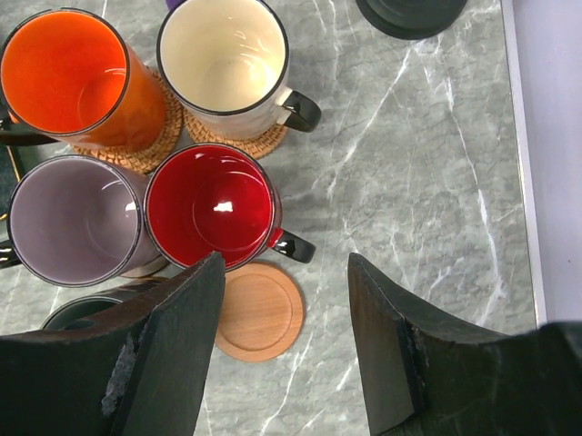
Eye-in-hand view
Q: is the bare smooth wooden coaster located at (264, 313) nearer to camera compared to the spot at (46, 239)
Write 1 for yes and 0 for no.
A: 0
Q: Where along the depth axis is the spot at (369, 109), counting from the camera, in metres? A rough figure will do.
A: 0.33 metres.
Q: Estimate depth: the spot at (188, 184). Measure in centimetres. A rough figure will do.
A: Close to 29 centimetres.
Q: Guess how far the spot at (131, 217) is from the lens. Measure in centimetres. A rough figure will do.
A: The depth is 32 centimetres.
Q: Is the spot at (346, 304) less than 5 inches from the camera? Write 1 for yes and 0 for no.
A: 0
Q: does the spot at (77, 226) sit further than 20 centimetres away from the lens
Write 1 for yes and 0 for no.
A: 1
